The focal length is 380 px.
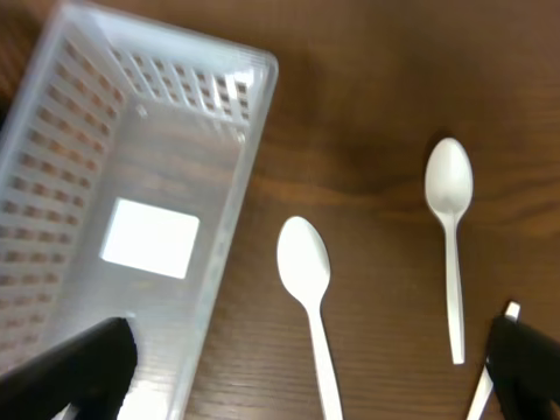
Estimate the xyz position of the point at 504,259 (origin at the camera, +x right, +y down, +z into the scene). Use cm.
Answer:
(17.5, 3.9, 28.4)

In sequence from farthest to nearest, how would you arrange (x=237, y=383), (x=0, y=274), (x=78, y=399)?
(x=237, y=383), (x=0, y=274), (x=78, y=399)

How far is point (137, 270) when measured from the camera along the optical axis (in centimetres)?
27.8

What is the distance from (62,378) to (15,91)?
0.299 m

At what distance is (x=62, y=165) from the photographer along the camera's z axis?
0.784 ft

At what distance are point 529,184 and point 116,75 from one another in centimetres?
31.9

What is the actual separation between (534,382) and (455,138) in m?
0.260

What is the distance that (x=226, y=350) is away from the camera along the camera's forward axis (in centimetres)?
27.2

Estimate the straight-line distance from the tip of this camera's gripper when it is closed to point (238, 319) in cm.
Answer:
18.9

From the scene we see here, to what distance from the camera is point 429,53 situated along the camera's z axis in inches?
12.02

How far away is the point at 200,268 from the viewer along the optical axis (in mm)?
279

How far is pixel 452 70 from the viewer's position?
0.997ft

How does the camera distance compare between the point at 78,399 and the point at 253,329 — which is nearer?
the point at 78,399

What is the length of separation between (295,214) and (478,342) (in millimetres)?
169

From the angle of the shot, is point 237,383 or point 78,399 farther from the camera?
point 237,383

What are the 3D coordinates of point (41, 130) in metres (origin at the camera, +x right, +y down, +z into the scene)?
(-0.129, -0.043, 0.212)

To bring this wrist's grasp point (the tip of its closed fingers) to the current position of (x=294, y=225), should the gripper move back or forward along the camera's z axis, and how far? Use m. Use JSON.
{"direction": "forward", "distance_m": 0.189}

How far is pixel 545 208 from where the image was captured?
0.950ft

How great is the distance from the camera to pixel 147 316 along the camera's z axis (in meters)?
0.274

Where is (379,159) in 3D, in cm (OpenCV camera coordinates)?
(7.9, -4.0, 29.3)

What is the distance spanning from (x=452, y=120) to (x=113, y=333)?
29.3 centimetres

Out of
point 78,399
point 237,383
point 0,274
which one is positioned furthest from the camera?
point 237,383

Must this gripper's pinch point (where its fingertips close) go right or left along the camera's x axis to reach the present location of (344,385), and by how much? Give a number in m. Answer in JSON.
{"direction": "right", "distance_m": 0.041}

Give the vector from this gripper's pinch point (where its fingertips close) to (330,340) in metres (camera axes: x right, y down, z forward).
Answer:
(0.031, 0.060, 0.179)

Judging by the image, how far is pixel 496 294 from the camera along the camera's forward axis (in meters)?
0.280

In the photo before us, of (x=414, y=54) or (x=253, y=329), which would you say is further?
(x=414, y=54)

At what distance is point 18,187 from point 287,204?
0.541ft
